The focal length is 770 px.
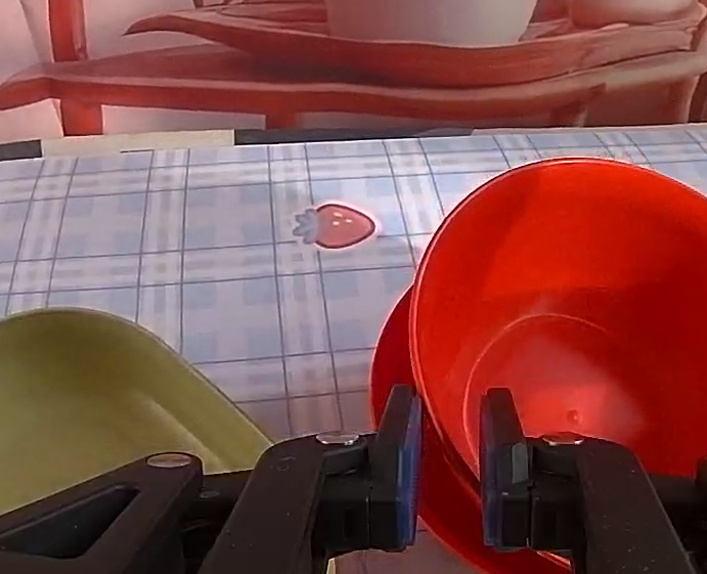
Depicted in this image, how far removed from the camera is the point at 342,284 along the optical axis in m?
0.287

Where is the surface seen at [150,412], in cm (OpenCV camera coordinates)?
(-6.3, 3.9, 22.8)

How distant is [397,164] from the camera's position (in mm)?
333

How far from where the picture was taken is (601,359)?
0.714 ft

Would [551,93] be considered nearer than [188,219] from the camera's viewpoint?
No

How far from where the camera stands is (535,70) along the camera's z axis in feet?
1.449

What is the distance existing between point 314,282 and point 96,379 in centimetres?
9.1

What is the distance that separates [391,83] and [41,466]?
0.299 m

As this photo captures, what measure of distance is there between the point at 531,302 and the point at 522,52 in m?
0.260

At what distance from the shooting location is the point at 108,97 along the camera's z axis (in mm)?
426

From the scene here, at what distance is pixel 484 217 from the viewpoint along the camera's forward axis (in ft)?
0.634

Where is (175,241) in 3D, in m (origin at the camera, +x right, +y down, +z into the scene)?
(-0.070, -0.017, 0.297)

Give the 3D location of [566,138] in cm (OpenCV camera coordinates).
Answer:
(10.2, -7.1, 35.5)

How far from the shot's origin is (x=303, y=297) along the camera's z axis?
282 millimetres

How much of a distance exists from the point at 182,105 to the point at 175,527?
38.2 cm

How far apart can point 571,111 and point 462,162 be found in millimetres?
178

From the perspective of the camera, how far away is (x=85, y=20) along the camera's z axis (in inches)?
15.08

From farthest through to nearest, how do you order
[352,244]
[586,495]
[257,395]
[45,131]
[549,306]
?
[45,131] > [352,244] > [257,395] > [549,306] > [586,495]

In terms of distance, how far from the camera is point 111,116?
436 mm

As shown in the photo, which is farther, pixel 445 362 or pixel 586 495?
pixel 445 362

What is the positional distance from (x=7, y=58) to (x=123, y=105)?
77 millimetres

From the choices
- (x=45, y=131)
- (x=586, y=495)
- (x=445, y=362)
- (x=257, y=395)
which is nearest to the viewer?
(x=586, y=495)

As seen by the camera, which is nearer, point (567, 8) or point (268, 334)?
point (268, 334)
